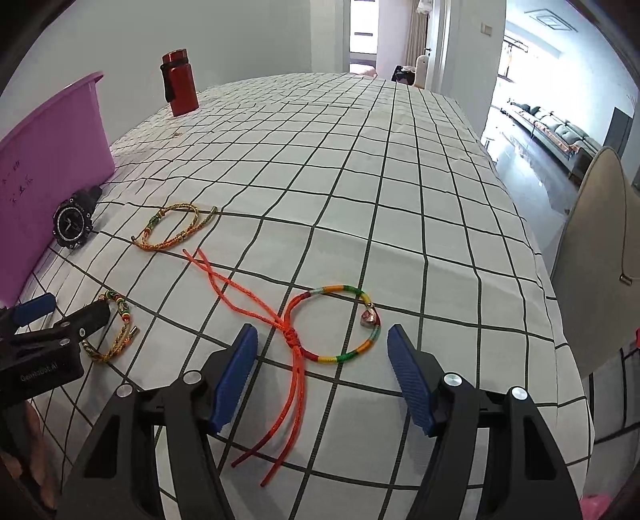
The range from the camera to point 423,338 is 124 mm.
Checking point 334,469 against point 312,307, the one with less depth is point 334,469.
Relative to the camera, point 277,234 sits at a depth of 171 mm.
